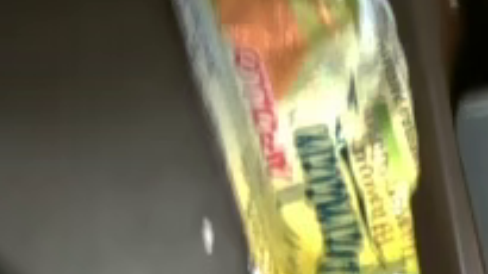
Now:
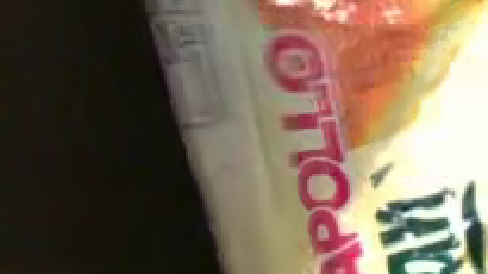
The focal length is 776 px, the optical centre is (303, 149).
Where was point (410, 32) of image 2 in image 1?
[299, 45]
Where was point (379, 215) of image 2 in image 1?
[293, 134]
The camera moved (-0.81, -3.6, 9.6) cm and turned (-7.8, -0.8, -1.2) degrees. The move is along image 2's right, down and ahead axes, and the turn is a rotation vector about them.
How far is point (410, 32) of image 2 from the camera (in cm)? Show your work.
Same point in image 1: (299, 45)
Lens distortion: small
Corrected for the turn = (299, 45) rotated by (7.8, 0.8, 1.2) degrees = (313, -65)
Disparity in x = 313 − 410 = -97 px
Pixels from centre = 313 − 303 = 10 px
Depth = (focal length × move right − pixels from centre × move ahead) ÷ disparity = (776 × (-0.81) − 10 × 9.6) ÷ (-97) = (-628.56 − 96) ÷ (-97) = -724.56 ÷ (-97) = 7.5 cm
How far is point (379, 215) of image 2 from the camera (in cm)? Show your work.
Same point in image 1: (293, 134)
Lens distortion: small
Corrected for the turn = (293, 134) rotated by (7.8, 0.8, 1.2) degrees = (305, 27)
Disparity in y = 27 − 215 = -188 px
Pixels from centre = 27 − 149 = -122 px
Depth = (focal length × move down − pixels from centre × move ahead) ÷ disparity = (776 × (-3.6) − (-122) × 9.6) ÷ (-188) = (-2793.6 − (-1171.2)) ÷ (-188) = -1622.4 ÷ (-188) = 8.6 cm
